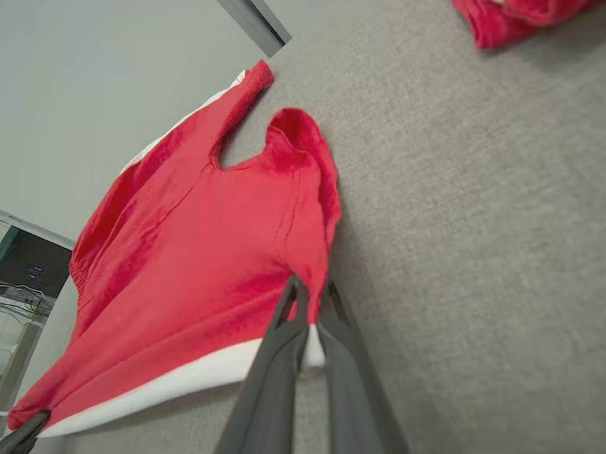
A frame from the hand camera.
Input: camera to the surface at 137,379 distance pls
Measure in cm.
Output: 18.3cm
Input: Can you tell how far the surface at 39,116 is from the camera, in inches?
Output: 29.2in
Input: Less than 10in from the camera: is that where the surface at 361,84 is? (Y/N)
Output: Y
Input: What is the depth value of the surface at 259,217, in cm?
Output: 18.0cm
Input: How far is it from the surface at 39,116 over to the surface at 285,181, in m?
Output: 0.861m
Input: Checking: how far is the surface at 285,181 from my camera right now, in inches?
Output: 7.2in
